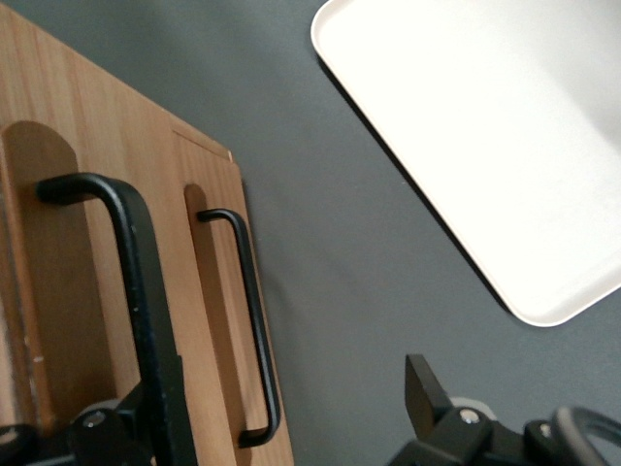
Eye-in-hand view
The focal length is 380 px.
The black handle near (149,316): left or right of the hand?

left

How much higher or lower than the tool line is the black handle near (149,316), as seen by the wrist camera? [m]

up 0.031m

